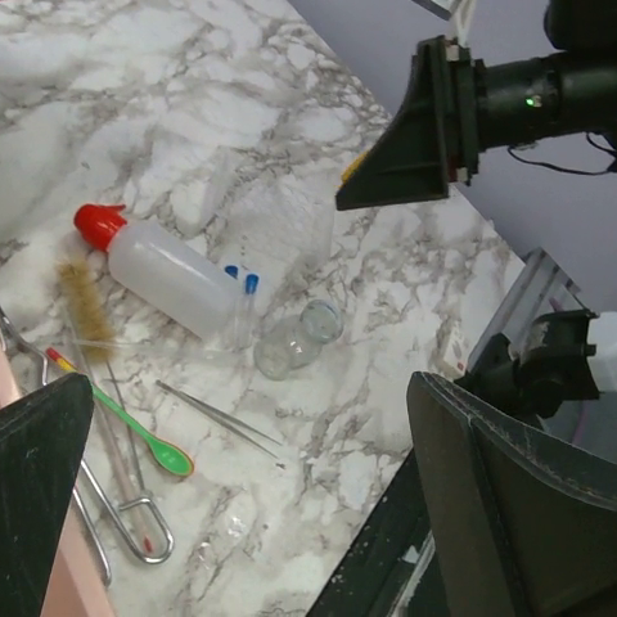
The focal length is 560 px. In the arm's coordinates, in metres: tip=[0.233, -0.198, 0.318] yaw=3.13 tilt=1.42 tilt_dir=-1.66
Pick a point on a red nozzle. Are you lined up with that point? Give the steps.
Red nozzle: pixel (98, 219)
Where the gripper would land, going straight down: (66, 543)
Offset right in the image ~ -0.025 m, after correcting for the viewing angle (in raw pixels, the point is right of the landing spot)
Offset up in the image ~ 0.241 m
Image right, in the arm's axes = (cos(yaw), sin(yaw)) = (cos(3.13), sin(3.13)) = (-1.000, 0.012)
Image up, in the arm's axes = (-sin(yaw), cos(yaw)) = (-0.012, -1.000)
Move = offset right * image right + offset up * image up = -0.025 * (-1.000, 0.012) + 0.241 * (-0.012, -1.000) = (0.022, -0.241) m
New position = tip + move = (0.233, -0.198) + (0.022, -0.241) = (0.255, -0.439) m
Length of the move = sqrt(0.022**2 + (-0.241)**2) = 0.242 m
Lined up (within 0.02 m)? 0.242 >= 0.02, so no
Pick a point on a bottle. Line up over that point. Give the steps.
Bottle: pixel (154, 264)
Where the gripper would land, going straight down: (66, 543)
Offset right in the image ~ 0.026 m
Offset up in the image ~ 0.208 m
Image right, in the arm's axes = (cos(yaw), sin(yaw)) = (cos(3.13), sin(3.13)) = (-1.000, 0.012)
Image up, in the arm's axes = (-sin(yaw), cos(yaw)) = (-0.012, -1.000)
Move = offset right * image right + offset up * image up = 0.026 * (-1.000, 0.012) + 0.208 * (-0.012, -1.000) = (-0.028, -0.208) m
New position = tip + move = (0.233, -0.198) + (-0.028, -0.208) = (0.205, -0.406) m
Length of the move = sqrt((-0.028)**2 + (-0.208)**2) = 0.210 m
Already lined up (within 0.02 m)? 0.210 >= 0.02, so no
